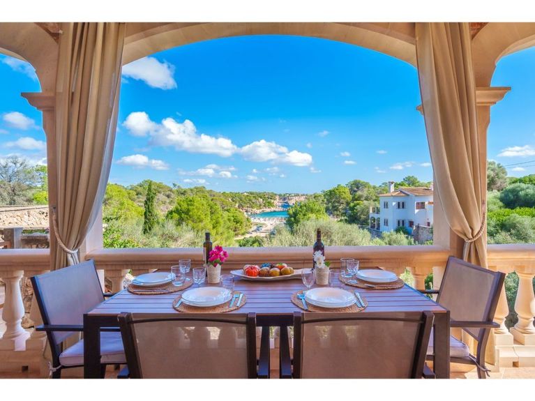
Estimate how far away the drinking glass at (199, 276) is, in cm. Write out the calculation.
Opposite edges: (199, 267), (199, 285)
Real size: about 9.6 cm
Apparent size = 285 - 267 = 18 px
Focal length: about 290 px
Depth = focal length * real size / apparent size = 290 * 9.6 / 18 = 154.7 cm
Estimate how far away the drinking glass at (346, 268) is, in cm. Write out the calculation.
Opposite edges: (346, 258), (346, 278)
Real size: about 11.3 cm
Apparent size = 278 - 258 = 20 px
Depth = focal length * real size / apparent size = 290 * 11.3 / 20 = 163.8 cm
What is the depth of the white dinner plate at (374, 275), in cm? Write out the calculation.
Opposite edges: (355, 276), (397, 276)
Real size: about 23.5 cm
Apparent size = 397 - 355 = 42 px
Depth = focal length * real size / apparent size = 290 * 23.5 / 42 = 162.3 cm
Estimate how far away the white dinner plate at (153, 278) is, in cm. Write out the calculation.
Opposite edges: (131, 282), (174, 276)
Real size: about 24.0 cm
Apparent size = sqrt((174 - 131)^2 + (282 - 276)^2) = 43 px
Depth = focal length * real size / apparent size = 290 * 24.0 / 43 = 161.9 cm
